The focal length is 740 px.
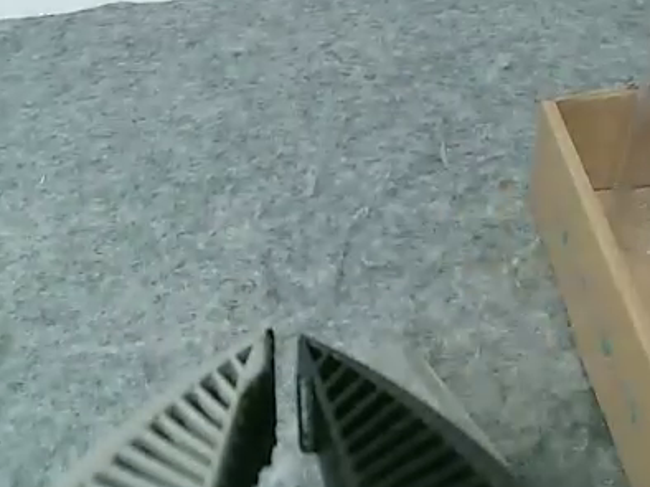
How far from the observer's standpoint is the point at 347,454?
100mm

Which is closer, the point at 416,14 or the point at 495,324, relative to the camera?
the point at 495,324

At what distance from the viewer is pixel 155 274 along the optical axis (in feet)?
1.21

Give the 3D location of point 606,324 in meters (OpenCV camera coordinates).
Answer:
(0.102, 0.029, 0.268)

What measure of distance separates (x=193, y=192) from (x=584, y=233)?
21.4 centimetres

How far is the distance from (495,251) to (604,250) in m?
0.10

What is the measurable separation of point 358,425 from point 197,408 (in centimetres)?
2.4

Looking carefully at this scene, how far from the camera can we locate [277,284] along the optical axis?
0.36 m

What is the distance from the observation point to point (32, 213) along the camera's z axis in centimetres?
40.9

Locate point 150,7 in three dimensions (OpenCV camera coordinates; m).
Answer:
(-0.125, -0.169, 0.537)

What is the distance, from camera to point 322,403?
11.2cm

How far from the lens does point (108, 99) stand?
1.552ft

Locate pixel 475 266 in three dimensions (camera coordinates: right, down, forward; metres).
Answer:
(0.072, 0.011, 0.351)

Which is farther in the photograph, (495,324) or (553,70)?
(553,70)

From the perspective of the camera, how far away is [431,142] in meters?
0.41

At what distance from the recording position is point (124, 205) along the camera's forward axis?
40.5 centimetres

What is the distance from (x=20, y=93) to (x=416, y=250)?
0.952 feet

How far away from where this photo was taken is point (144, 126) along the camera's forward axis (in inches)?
17.76

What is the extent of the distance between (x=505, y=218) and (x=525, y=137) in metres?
0.07

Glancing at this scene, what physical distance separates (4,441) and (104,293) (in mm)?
81
